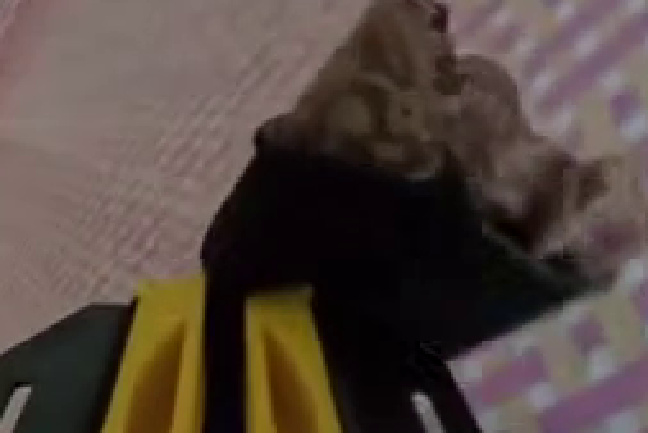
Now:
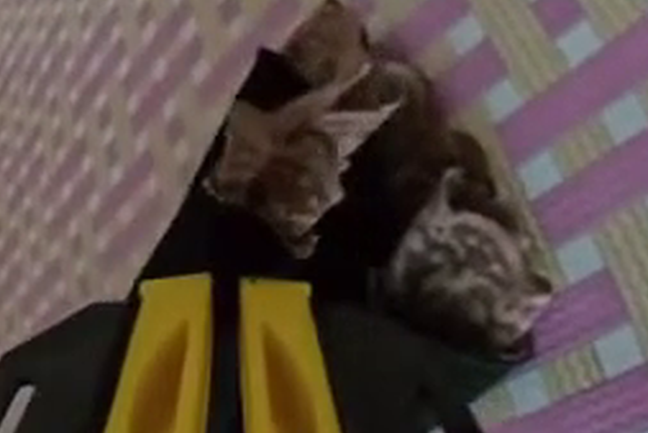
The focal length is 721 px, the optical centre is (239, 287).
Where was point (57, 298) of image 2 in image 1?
out of view
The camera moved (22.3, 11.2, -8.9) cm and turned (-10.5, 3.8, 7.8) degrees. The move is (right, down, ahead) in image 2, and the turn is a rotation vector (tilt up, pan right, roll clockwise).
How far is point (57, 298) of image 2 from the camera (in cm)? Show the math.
Same point in image 1: out of view, so can't triangulate
Estimated depth ≈ 38.6 cm
